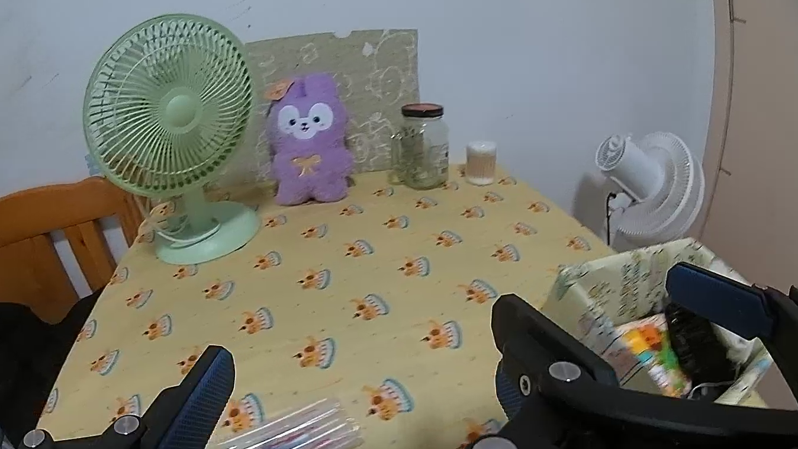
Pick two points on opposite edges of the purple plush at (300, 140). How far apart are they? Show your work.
Real span: about 12.5 cm
Edges: (270, 144), (344, 135)
Apparent span = sqrt((344 - 270)^2 + (144 - 135)^2) = 75 px
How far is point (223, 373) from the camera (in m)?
0.105
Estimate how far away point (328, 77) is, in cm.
57.9
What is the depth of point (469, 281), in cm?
39.4
